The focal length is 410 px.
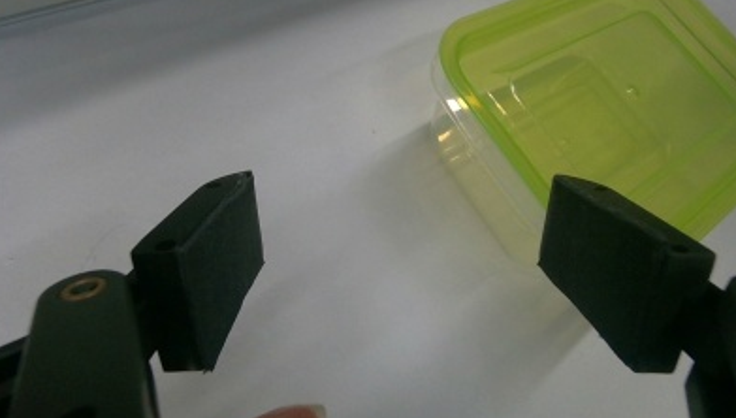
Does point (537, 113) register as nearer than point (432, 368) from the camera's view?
No

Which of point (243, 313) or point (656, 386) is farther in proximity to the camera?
point (656, 386)

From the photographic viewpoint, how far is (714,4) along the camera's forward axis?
0.971 ft

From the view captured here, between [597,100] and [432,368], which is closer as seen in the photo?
[432,368]

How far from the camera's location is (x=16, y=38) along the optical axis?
16.1 centimetres

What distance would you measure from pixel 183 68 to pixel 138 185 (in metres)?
0.056

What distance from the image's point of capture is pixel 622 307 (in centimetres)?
8.1

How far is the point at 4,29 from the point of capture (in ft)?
0.528

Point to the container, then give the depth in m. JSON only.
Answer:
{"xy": [616, 104], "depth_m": 0.218}

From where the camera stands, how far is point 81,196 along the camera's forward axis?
0.472ft

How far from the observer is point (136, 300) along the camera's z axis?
7.2 cm

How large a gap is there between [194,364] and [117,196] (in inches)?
3.79

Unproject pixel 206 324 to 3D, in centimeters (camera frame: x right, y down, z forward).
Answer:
(-3.1, 2.2, 7.7)

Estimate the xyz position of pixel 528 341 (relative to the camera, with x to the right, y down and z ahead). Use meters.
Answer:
(0.065, 0.053, 0.163)

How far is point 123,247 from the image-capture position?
141mm

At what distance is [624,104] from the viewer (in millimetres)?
219

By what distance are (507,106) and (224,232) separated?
166mm

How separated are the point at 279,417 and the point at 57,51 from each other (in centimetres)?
16.3
